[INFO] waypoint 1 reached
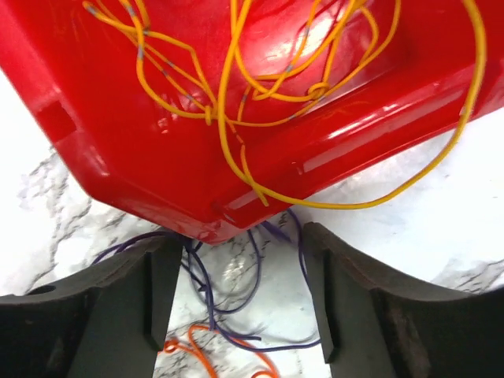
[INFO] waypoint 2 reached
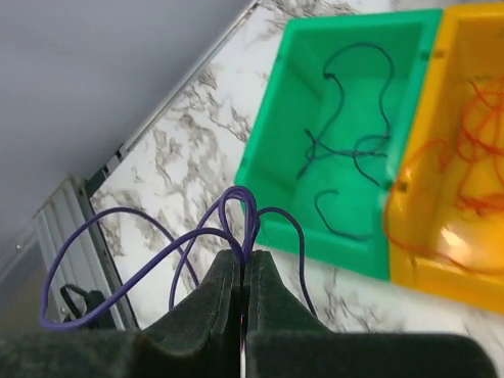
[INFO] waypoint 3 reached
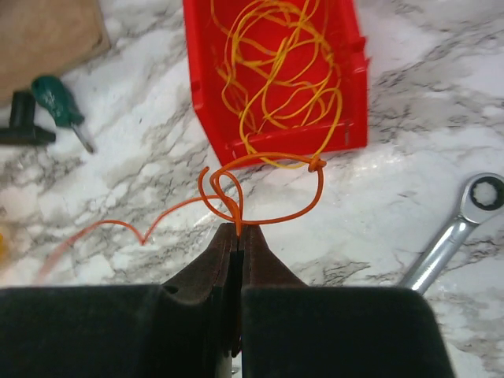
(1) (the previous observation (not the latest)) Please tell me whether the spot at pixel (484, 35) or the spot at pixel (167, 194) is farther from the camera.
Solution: the spot at pixel (167, 194)
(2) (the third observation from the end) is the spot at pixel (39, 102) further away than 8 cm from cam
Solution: no
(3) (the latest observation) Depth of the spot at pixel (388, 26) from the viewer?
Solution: 26.8 cm
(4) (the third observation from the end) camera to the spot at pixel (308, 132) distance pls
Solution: 10.0 cm
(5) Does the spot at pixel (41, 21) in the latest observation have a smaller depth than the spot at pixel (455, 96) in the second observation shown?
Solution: no
